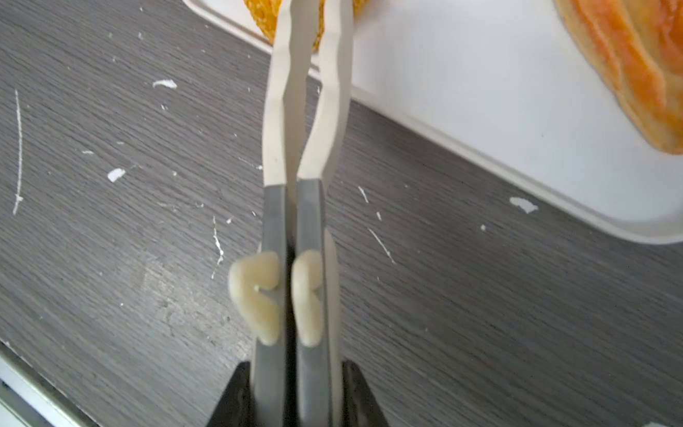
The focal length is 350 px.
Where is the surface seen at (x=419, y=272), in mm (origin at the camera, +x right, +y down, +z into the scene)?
(38, 28, 189)

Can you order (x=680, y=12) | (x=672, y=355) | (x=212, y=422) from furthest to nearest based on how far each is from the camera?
1. (x=672, y=355)
2. (x=680, y=12)
3. (x=212, y=422)

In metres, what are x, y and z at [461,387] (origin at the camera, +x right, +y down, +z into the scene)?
(0.056, 0.078, 0.186)

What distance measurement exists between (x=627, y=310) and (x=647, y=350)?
17 millimetres

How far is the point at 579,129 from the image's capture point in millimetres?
188

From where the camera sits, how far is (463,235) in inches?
7.44

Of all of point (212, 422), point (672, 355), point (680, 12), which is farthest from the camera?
point (672, 355)

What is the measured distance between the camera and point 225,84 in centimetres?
19.8

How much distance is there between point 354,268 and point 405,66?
0.107m

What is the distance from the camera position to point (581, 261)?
0.187m

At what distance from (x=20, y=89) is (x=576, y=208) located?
33.2cm

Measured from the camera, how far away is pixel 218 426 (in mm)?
71

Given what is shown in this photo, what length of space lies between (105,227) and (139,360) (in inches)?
2.95

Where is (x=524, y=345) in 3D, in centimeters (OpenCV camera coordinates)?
(8.6, 5.8, 18.6)

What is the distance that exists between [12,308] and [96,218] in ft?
0.242

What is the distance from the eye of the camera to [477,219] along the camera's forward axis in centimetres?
18.9

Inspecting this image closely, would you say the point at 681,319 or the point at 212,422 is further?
the point at 681,319

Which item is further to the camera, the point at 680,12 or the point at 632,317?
the point at 632,317

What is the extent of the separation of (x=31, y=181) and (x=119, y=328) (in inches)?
4.23

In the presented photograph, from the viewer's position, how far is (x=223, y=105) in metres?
0.197

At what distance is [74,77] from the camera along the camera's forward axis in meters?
0.201

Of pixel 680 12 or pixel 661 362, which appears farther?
pixel 661 362

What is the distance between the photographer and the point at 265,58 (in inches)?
7.77
